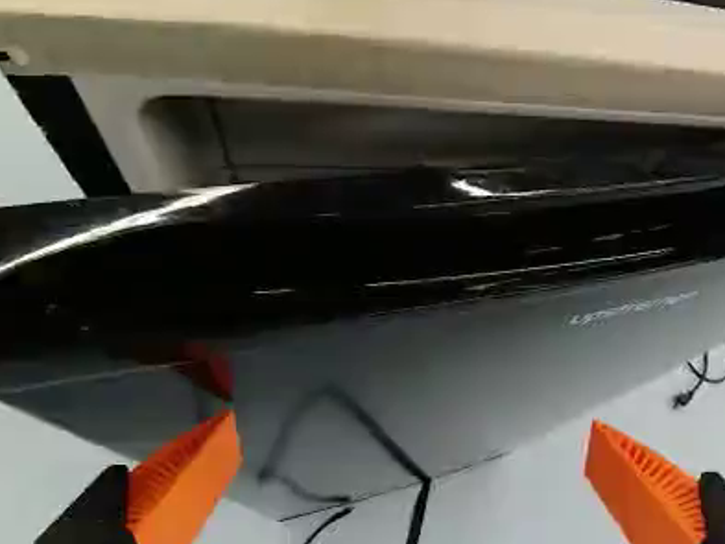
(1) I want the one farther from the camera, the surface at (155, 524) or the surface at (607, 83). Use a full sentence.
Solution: As for the surface at (155, 524) and the surface at (607, 83), the farther away is the surface at (607, 83).
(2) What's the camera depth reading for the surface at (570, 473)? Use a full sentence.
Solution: In camera coordinates, the surface at (570, 473) has a depth of 0.851 metres.
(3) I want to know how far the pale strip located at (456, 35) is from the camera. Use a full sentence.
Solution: The camera is separated from the pale strip located at (456, 35) by 0.169 metres.
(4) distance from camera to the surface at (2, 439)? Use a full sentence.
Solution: The distance between the lens and the surface at (2, 439) is 0.789 metres.
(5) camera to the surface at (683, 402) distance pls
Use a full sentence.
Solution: The surface at (683, 402) lies at roughly 0.949 metres from the camera.
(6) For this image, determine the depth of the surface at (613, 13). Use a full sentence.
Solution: Measured from the camera, the surface at (613, 13) is 0.190 metres away.
